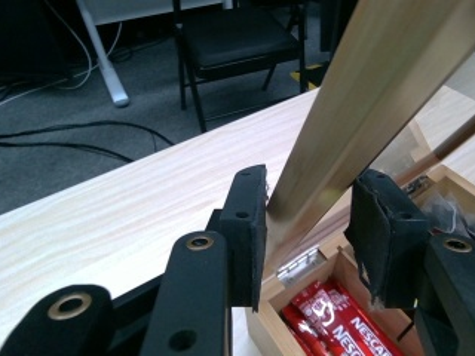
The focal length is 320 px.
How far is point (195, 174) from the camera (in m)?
0.398
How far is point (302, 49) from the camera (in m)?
1.170
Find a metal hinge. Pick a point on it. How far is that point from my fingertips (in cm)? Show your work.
Where the fingertips would meet: pixel (310, 199), depth ~ 11.4 cm
Metal hinge: pixel (293, 270), depth ~ 23.3 cm
Ahead = object depth - fingertip depth = 23.3 - 11.4 = 11.9 cm
Right of the fingertips ~ -0.2 cm
Down from the fingertips ~ 6.0 cm
Total distance = sqrt(ahead**2 + right**2 + down**2) = sqrt(11.9**2 + (-0.2)**2 + 6.0**2) = 13.3 cm
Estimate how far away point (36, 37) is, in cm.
135.1
